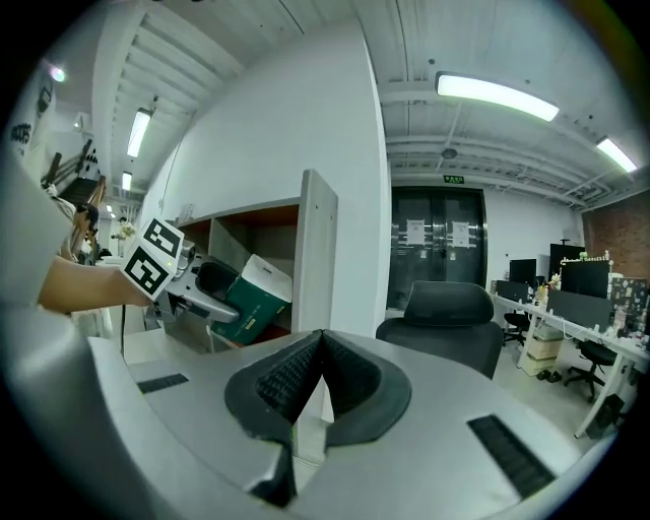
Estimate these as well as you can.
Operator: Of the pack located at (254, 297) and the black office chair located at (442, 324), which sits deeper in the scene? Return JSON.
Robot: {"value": "black office chair"}
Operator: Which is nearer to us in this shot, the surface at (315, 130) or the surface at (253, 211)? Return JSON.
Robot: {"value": "surface at (253, 211)"}
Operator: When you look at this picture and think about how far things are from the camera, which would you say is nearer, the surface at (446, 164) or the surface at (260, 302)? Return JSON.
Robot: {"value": "surface at (260, 302)"}
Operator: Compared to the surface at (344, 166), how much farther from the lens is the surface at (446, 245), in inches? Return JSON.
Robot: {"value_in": 79.6}
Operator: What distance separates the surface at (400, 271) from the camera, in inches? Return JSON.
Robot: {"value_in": 106.7}
